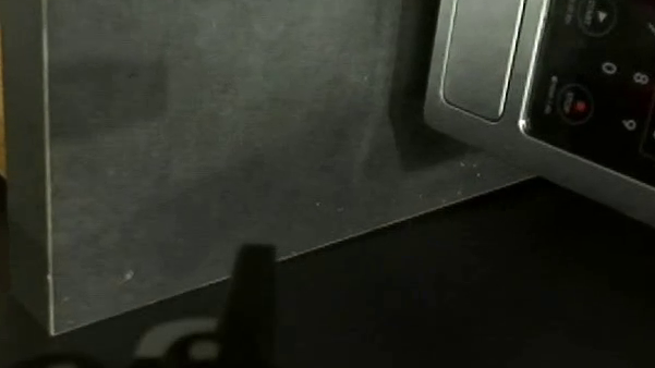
| depth at the large silver push button located at column 487, row 34 | 33 centimeters |
| the point at column 614, row 279 z-depth | 42 centimeters |
| greater camera distance (the point at column 587, row 77, the point at column 350, row 301) | the point at column 350, row 301 |
| the point at column 86, row 53 vs the point at column 109, row 296 farther | the point at column 109, row 296 |
| the point at column 350, row 131 distance from viewpoint | 38 centimeters |
| point-to-point distance the point at column 587, row 77–the large silver push button located at column 487, row 34 | 5 centimeters |
| depth of the point at column 49, row 130 | 29 centimeters |
